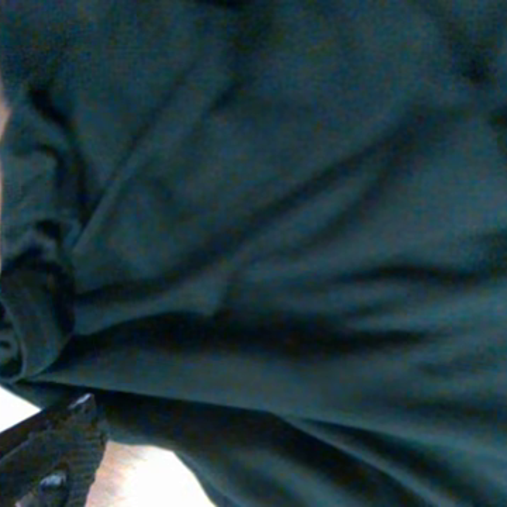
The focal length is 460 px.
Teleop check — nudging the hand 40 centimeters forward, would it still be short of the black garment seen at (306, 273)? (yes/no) no
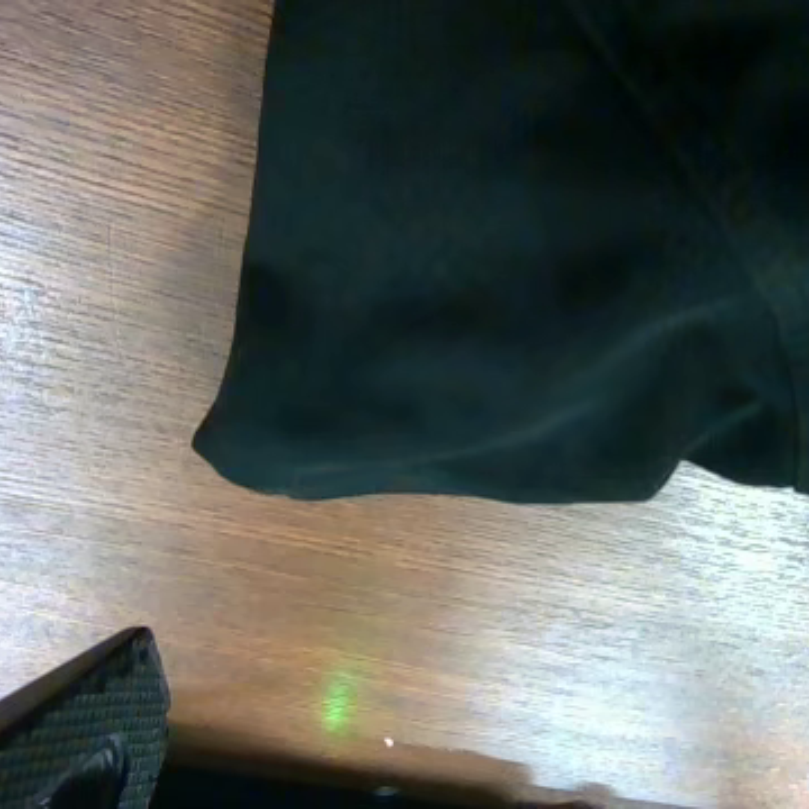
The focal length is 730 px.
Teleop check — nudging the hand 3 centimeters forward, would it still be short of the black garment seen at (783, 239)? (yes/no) yes
